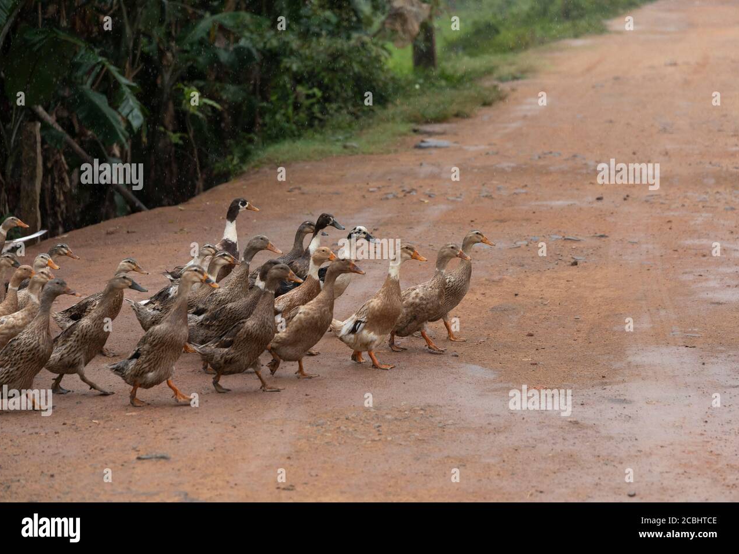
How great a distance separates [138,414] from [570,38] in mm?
50283

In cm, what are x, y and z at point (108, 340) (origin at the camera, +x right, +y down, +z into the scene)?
(-243, 59, 1820)

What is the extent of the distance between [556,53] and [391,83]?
47.2 ft

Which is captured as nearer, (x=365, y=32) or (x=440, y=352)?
(x=440, y=352)

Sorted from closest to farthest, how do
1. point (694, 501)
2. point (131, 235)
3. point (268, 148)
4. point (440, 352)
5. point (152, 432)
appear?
1. point (694, 501)
2. point (152, 432)
3. point (440, 352)
4. point (131, 235)
5. point (268, 148)

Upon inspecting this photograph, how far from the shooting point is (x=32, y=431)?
13.3m

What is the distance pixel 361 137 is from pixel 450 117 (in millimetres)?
3696

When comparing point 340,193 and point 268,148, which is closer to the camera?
point 340,193

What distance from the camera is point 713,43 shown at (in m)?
57.9

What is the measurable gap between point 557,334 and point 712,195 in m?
11.4

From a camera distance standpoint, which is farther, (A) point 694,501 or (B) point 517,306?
(B) point 517,306

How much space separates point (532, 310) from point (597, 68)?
32.6 m

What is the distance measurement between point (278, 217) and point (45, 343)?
1377cm

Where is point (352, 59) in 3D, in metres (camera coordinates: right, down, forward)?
(-0.34, -4.41, 39.72)

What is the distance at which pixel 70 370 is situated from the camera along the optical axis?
49.5 feet

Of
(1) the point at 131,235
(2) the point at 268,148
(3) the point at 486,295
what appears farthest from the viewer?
(2) the point at 268,148

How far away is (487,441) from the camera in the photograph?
12.8 metres

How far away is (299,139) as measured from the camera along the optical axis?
38.5 m

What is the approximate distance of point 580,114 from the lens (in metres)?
41.3

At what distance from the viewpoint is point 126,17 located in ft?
99.9

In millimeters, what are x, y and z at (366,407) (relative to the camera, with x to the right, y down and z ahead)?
(-21, 938, 14133)

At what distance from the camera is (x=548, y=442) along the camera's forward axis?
12742 mm

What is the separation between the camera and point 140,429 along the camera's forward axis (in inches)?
523
